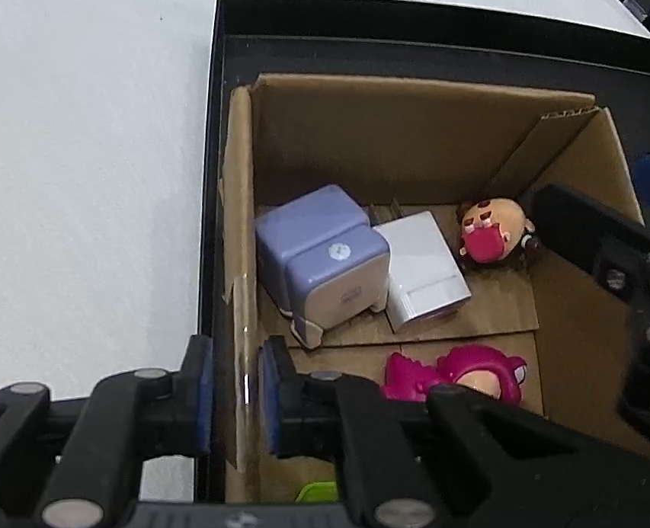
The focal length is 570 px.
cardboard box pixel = (x=406, y=110)
